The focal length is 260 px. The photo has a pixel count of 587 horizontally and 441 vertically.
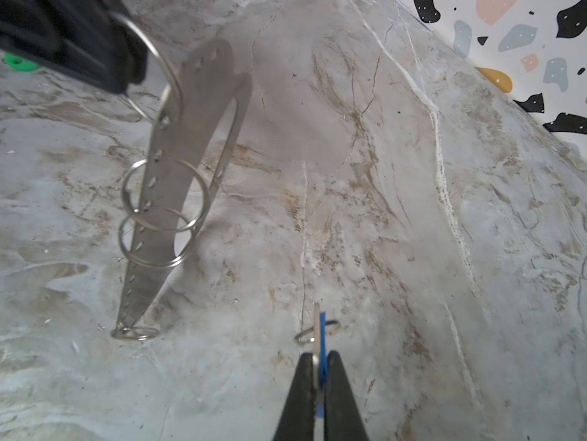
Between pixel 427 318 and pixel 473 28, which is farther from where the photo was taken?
pixel 473 28

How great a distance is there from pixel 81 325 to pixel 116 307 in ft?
0.059

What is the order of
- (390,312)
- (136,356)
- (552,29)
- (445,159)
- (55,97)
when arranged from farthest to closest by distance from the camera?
(552,29) → (445,159) → (55,97) → (390,312) → (136,356)

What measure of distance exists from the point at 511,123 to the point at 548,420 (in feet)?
0.932

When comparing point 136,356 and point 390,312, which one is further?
point 390,312

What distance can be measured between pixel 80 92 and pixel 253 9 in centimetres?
18.9

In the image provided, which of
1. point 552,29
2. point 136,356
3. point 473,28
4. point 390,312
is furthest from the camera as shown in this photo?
point 473,28

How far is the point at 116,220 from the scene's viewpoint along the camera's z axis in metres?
0.193

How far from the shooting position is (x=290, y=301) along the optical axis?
187 millimetres

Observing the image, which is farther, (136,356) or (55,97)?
(55,97)

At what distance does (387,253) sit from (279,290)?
91 mm

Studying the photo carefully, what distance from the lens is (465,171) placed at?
25.3 cm

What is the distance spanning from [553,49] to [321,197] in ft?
1.135

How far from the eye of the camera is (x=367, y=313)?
0.191 m

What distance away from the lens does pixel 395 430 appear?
0.544 feet

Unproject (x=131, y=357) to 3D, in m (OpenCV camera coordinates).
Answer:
(-0.093, 0.075, 0.165)

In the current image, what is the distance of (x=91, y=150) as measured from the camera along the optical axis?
0.208 metres

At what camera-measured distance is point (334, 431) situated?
0.200 ft

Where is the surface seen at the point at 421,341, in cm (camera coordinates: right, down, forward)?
(9.6, 8.4, 18.8)

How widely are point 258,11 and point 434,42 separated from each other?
0.750 feet

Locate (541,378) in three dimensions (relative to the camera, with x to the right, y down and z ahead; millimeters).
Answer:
(194, 115, 188)

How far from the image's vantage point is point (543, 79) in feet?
1.001

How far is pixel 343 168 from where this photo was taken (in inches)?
9.19
